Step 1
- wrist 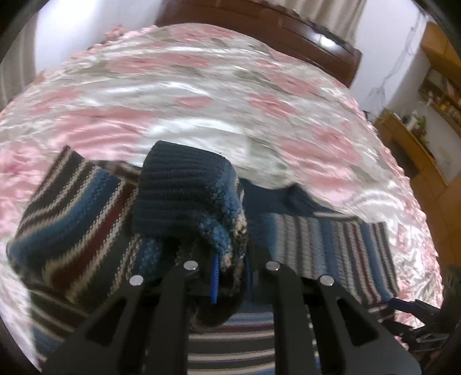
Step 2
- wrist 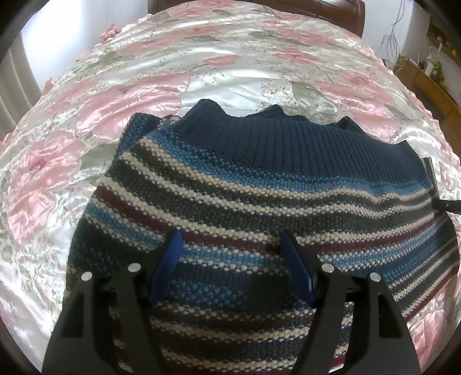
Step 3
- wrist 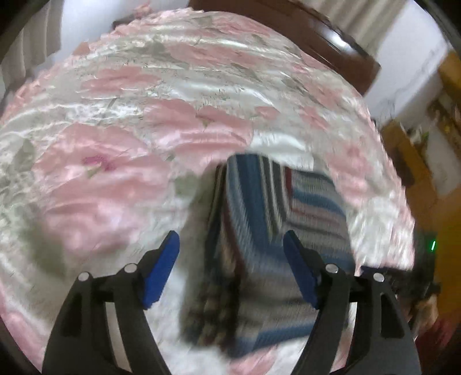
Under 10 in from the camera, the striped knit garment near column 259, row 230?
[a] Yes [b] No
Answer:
a
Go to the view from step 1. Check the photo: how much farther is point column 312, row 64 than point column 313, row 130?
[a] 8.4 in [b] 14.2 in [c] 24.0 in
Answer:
c
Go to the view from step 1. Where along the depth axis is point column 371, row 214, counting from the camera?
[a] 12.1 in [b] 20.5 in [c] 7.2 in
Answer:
a
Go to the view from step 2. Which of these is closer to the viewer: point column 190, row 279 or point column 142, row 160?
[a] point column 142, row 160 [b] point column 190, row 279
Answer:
b
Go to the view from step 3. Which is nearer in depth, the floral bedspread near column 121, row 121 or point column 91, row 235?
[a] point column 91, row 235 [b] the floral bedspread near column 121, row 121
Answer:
a
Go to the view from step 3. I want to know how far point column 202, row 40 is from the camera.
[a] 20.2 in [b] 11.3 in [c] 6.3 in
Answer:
a
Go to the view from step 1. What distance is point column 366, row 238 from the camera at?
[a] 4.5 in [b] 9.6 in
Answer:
b
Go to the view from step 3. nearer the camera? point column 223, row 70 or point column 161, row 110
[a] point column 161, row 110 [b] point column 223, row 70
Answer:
a
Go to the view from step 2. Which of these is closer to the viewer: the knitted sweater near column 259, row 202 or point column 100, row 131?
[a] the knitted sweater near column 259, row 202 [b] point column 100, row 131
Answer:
a
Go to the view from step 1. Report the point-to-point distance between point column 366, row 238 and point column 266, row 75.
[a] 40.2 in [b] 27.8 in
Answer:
b
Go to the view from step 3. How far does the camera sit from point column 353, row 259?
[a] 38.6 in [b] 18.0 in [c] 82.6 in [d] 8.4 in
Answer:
d
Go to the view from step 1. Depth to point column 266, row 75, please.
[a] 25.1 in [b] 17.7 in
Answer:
a
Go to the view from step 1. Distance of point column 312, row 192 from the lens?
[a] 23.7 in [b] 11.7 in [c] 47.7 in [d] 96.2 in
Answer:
b
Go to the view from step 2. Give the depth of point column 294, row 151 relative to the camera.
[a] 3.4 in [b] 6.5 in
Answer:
b
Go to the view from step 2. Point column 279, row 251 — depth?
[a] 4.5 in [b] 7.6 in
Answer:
a
